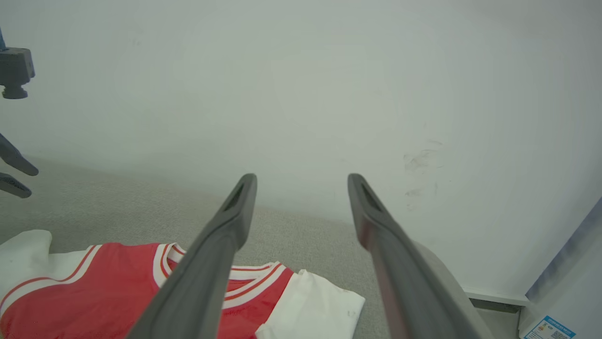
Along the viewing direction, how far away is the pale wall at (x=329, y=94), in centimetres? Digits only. 53.4
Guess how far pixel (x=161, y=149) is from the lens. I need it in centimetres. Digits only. 61.8
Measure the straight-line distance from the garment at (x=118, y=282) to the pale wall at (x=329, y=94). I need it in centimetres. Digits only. 49.5
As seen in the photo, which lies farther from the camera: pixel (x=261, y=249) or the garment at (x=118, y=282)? pixel (x=261, y=249)
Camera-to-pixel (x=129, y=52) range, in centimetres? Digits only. 53.2
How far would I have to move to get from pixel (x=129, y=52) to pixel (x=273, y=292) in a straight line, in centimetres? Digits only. 62.6
